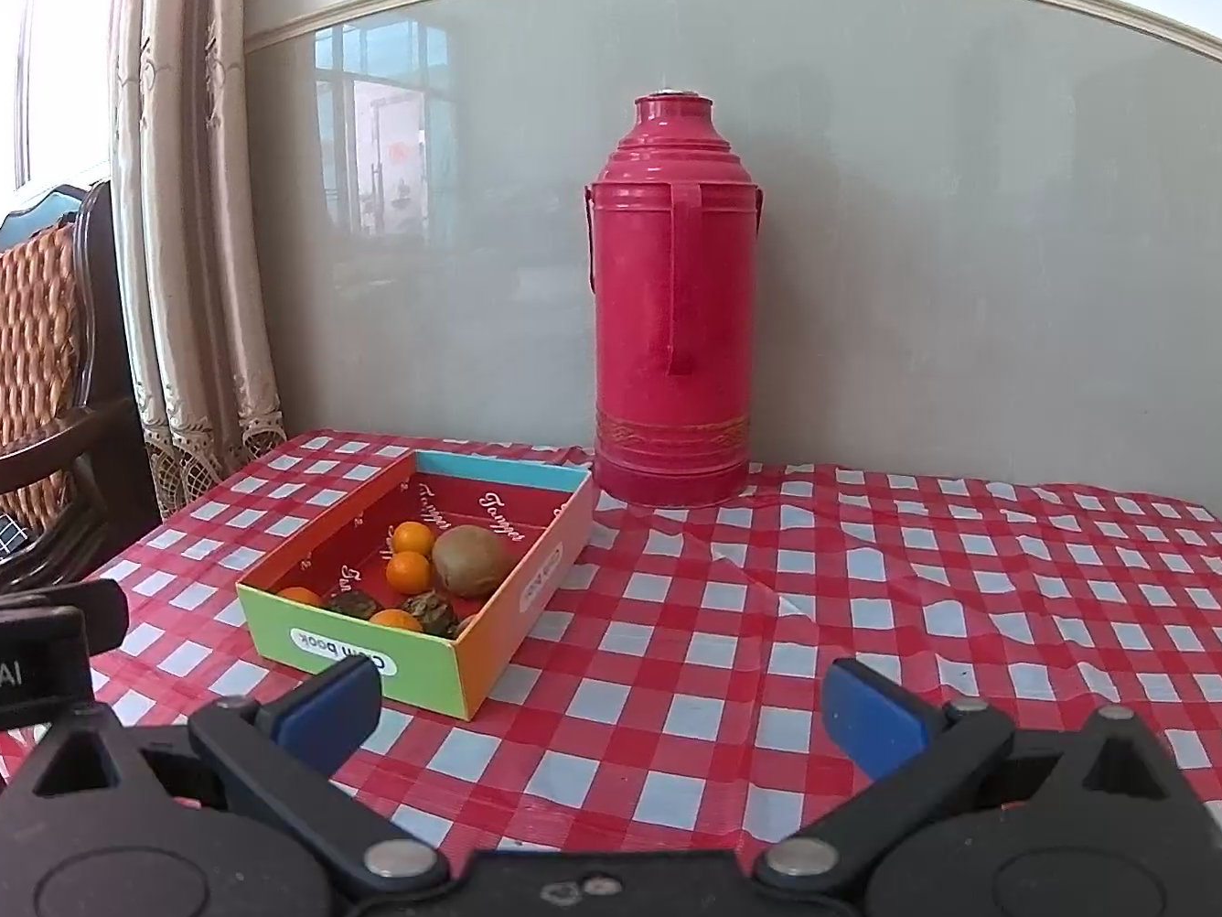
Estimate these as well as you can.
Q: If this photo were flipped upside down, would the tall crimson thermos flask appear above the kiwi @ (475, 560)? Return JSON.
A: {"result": "no"}
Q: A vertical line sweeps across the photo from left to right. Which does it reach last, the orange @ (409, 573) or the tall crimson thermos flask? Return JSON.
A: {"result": "the tall crimson thermos flask"}
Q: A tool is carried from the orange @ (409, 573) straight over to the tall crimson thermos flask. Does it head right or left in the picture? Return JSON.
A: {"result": "right"}
